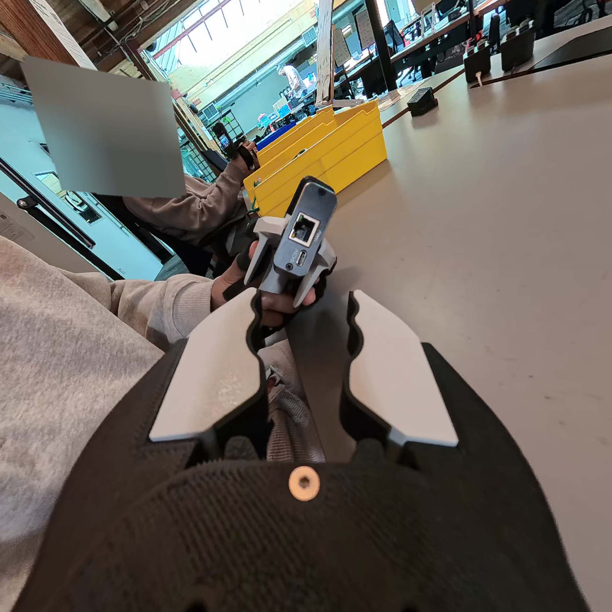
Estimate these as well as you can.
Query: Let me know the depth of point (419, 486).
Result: approx. 0.050 m
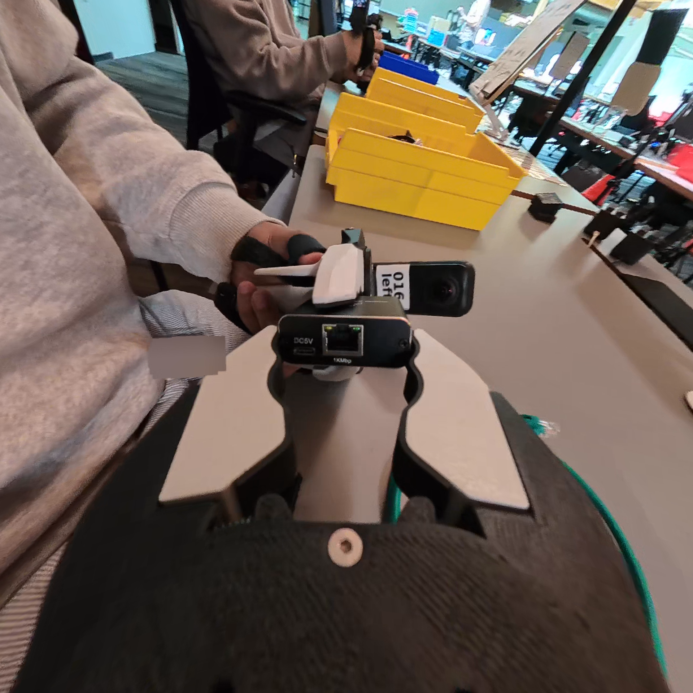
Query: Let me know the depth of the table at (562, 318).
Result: approx. 0.390 m
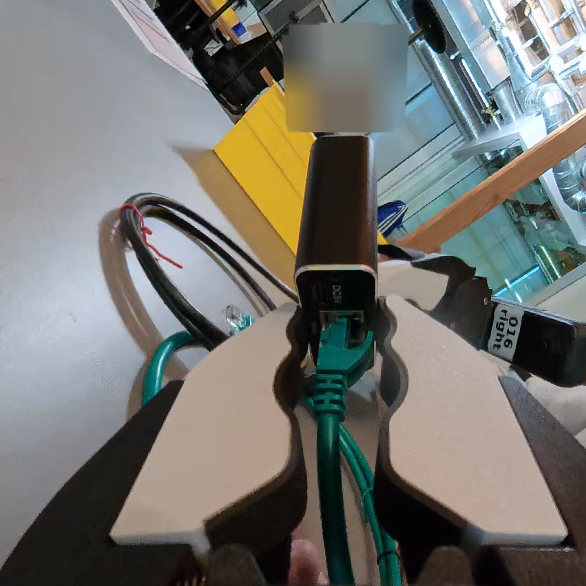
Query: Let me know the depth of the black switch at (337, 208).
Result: approx. 0.118 m
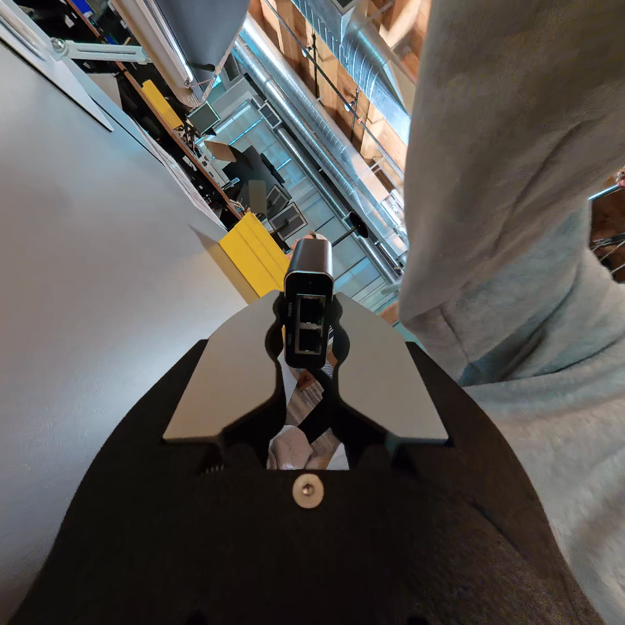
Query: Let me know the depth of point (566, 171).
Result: approx. 0.099 m
